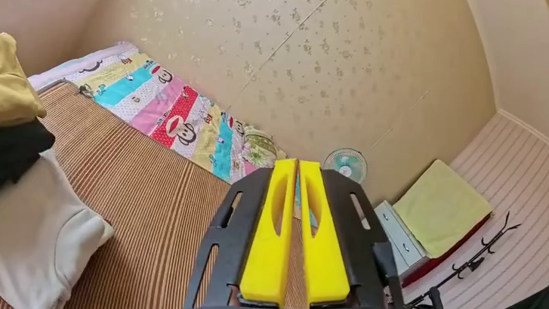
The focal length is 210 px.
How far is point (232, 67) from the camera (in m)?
1.624
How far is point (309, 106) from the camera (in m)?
1.970
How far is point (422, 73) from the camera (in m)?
2.003
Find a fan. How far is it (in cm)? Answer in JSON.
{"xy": [349, 162], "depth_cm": 197.3}
